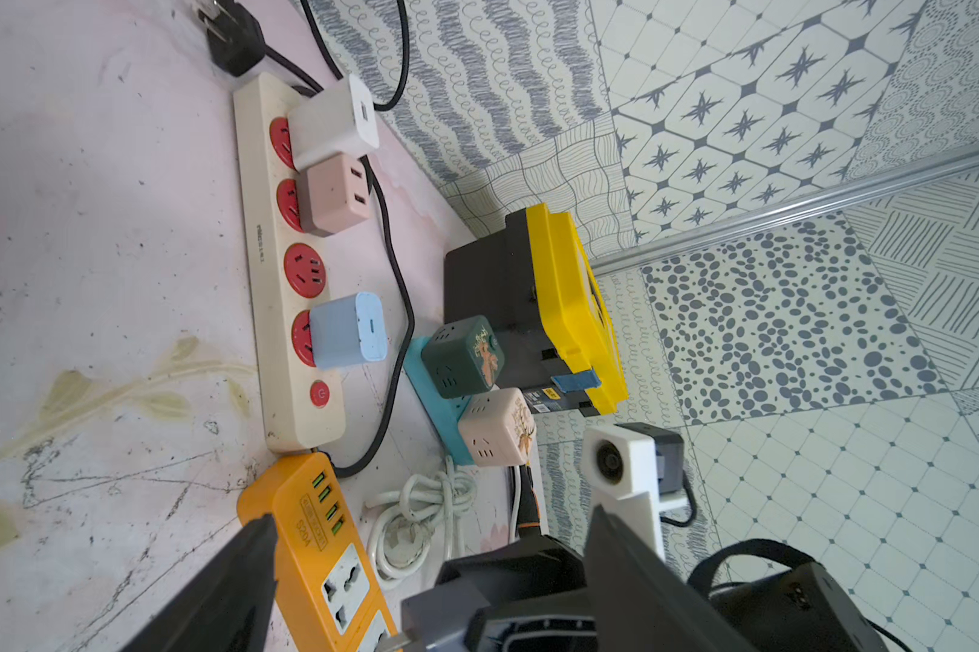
measured fingertip distance to the socket @ (302, 424):
17.8 cm
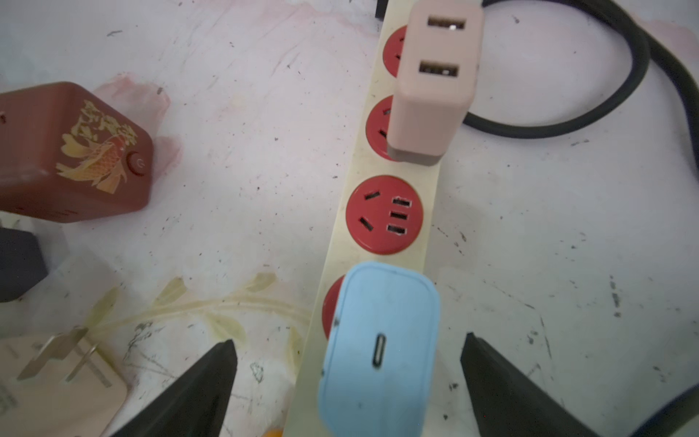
measured fingertip distance to the brown cube @ (76, 153):
16.4 cm
